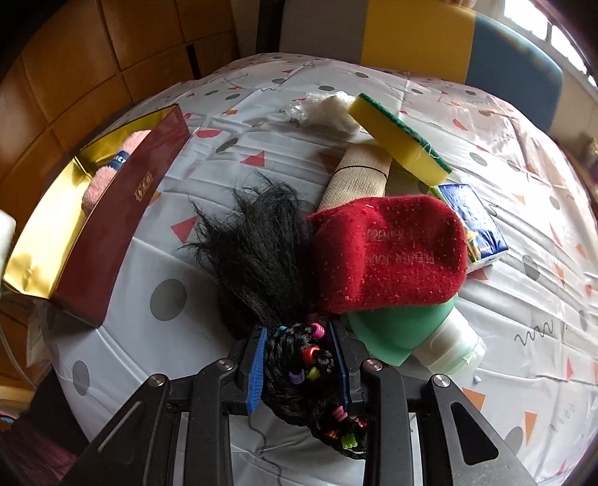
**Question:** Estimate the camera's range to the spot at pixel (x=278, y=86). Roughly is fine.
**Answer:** About 0.35 m.

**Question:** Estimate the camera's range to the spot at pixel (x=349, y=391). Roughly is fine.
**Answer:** About 0.07 m.

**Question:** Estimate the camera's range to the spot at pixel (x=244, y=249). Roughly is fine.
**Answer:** About 0.12 m.

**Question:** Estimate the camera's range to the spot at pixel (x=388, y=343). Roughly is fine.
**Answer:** About 0.11 m.

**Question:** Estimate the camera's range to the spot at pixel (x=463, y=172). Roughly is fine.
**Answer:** About 0.21 m.

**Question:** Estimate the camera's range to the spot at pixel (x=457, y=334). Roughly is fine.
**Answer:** About 0.09 m.

